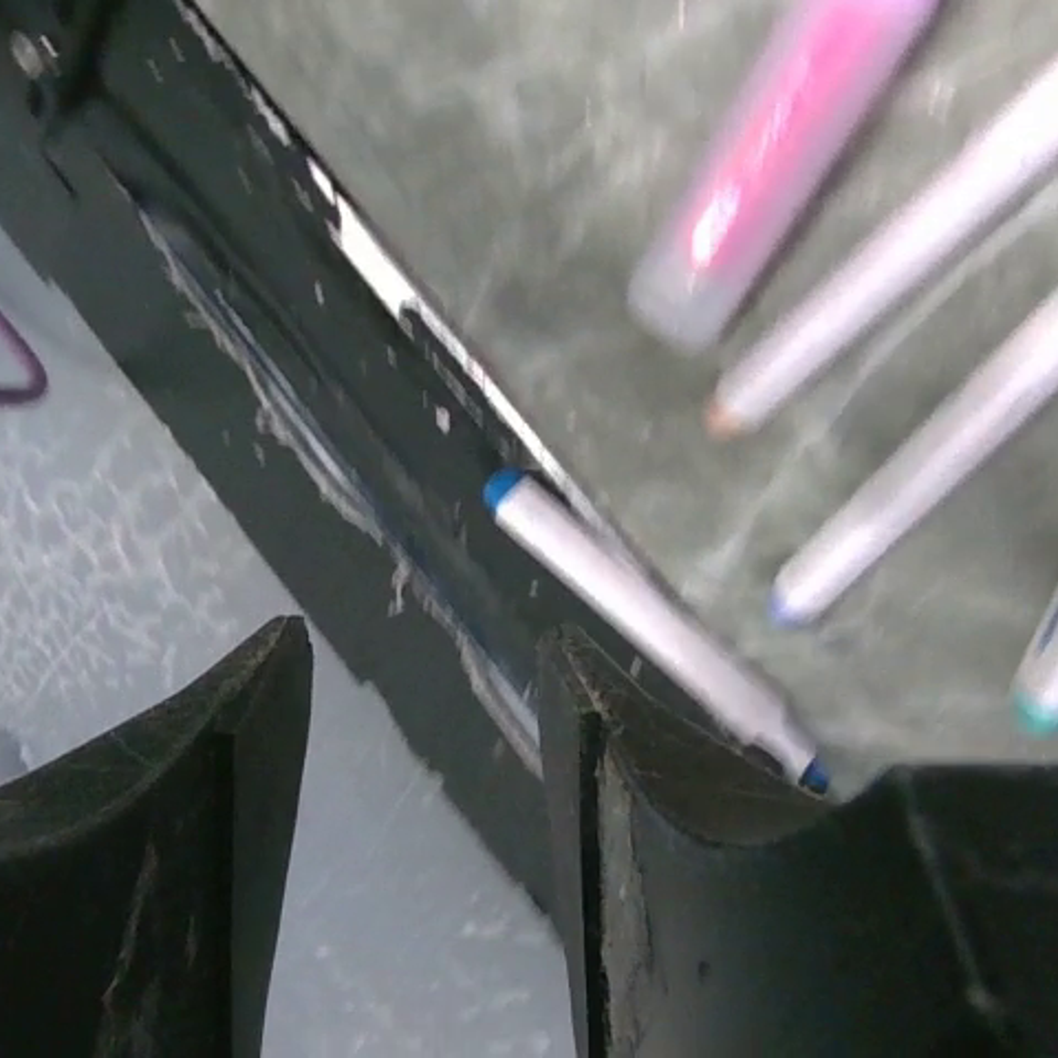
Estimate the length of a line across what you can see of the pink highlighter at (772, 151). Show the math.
Actual size ≈ 2.2 cm
Edge pixels: (728, 122), (820, 183)
Apparent size = √((820 - 728)² + (183 - 122)²) = 110 px
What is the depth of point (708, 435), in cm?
22.6
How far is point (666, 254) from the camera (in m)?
0.204
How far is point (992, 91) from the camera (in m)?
0.171
